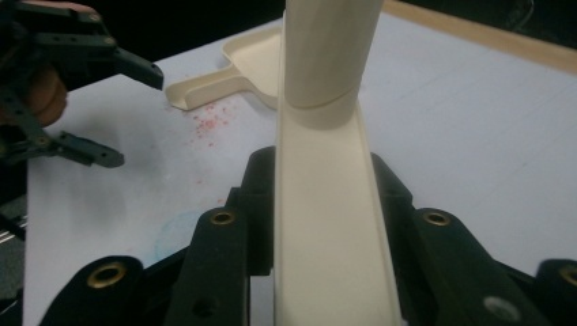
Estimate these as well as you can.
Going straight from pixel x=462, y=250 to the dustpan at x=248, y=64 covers 355 mm.
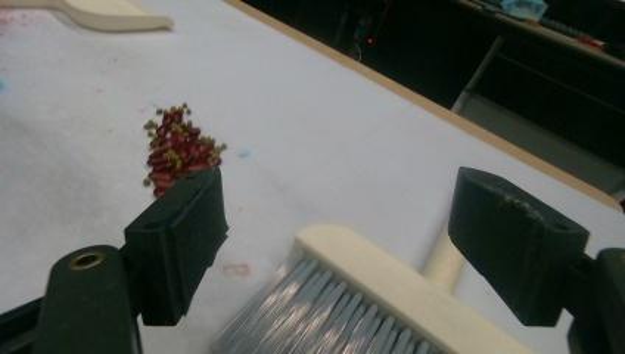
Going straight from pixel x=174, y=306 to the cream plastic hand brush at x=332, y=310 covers 119 mm.
